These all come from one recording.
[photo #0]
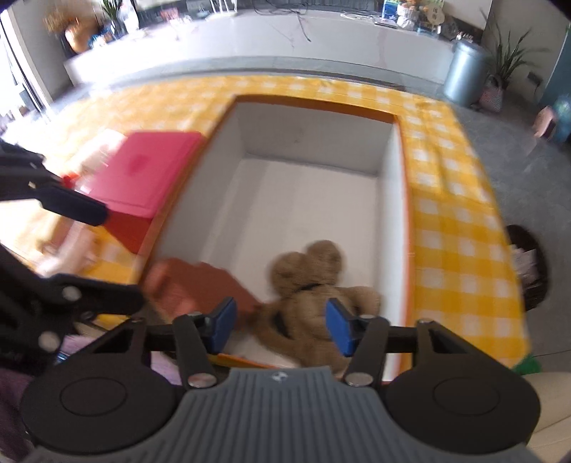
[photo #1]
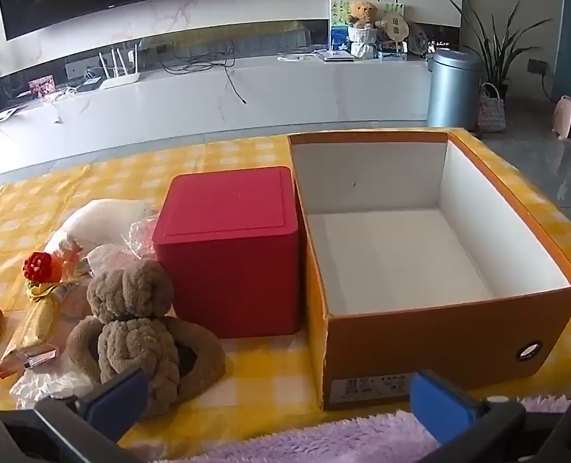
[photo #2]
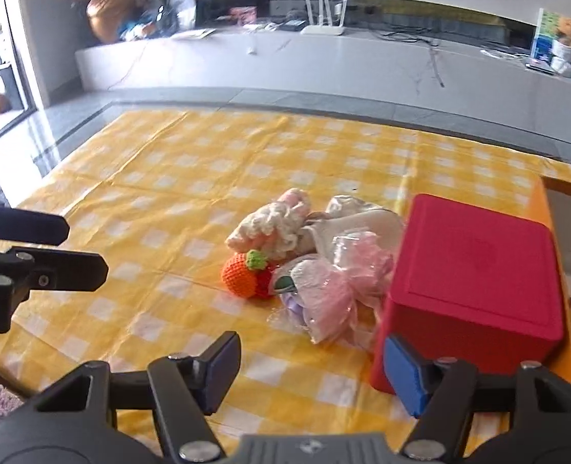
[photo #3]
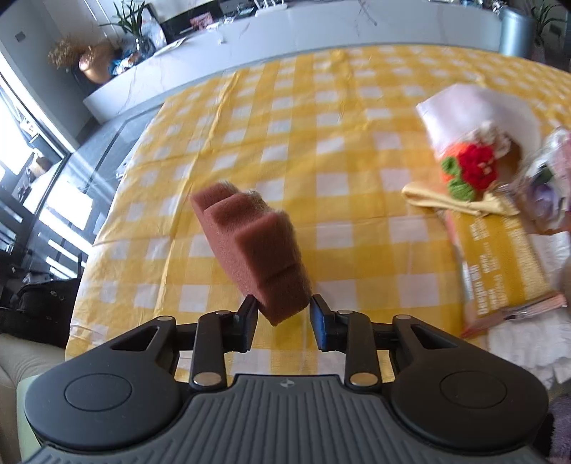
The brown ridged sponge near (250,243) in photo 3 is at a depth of 5.2 in.
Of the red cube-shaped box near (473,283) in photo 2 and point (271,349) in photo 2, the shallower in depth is the red cube-shaped box near (473,283) in photo 2.
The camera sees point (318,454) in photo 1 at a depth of 9.2 in.
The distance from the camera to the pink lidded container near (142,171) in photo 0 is 9.5 in.
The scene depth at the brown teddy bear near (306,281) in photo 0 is 10.1 in.
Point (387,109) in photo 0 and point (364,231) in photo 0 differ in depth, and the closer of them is point (364,231) in photo 0.
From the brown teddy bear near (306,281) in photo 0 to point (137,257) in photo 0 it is 9.0 in.
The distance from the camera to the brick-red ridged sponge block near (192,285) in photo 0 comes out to 8.0 in.
